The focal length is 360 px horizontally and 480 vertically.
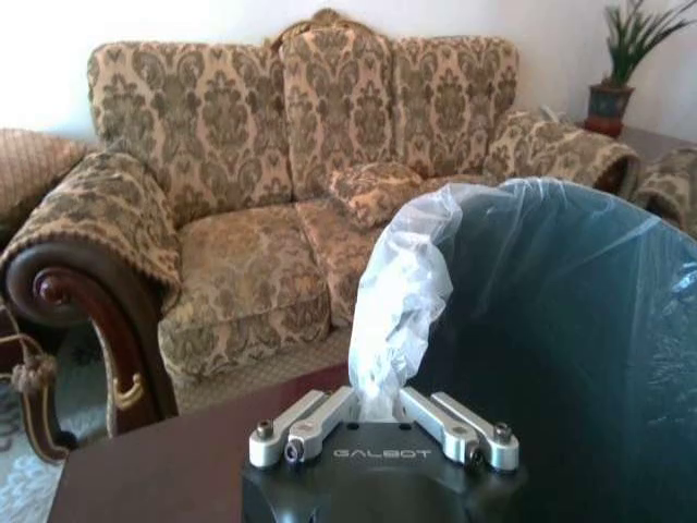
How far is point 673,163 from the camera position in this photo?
1.398 m

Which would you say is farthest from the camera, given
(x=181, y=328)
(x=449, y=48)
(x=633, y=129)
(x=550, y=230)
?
(x=633, y=129)

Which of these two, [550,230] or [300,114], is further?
[300,114]

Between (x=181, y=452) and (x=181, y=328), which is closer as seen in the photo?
(x=181, y=452)

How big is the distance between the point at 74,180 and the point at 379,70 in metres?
1.272

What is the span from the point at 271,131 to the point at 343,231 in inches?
20.34

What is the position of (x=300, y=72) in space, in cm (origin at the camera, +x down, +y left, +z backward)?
(-63.7, 23.7, -157.9)

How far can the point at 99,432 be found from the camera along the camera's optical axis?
4.126 ft

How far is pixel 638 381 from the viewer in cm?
24.1

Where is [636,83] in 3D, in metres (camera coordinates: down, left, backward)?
(-0.960, -2.033, -2.524)

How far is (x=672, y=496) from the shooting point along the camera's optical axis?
235mm

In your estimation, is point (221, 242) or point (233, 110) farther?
point (233, 110)

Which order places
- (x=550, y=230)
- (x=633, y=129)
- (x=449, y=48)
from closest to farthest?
(x=550, y=230)
(x=449, y=48)
(x=633, y=129)

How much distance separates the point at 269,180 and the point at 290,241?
35.2 centimetres

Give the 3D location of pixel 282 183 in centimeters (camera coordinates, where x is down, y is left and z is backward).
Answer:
(-27.3, 32.5, -163.3)

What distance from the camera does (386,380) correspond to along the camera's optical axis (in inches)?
7.00

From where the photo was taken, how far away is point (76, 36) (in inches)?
58.54

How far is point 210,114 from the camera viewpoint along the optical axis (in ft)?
4.828

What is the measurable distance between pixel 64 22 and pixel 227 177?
0.798 metres

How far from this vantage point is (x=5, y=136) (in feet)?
4.310

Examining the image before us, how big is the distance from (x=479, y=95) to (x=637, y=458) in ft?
6.067

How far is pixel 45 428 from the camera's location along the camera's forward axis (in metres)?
1.155

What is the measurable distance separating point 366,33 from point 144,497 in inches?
63.24
